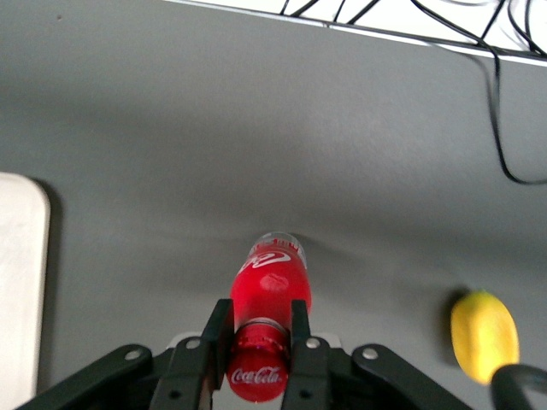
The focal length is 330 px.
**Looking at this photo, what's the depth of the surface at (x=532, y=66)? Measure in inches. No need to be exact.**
Around 13 in

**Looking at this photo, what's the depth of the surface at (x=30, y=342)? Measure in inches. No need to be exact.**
Around 13 in

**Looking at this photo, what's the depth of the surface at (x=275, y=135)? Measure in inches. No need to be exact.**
Around 13 in

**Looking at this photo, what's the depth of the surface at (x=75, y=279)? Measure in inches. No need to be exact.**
Around 13 in

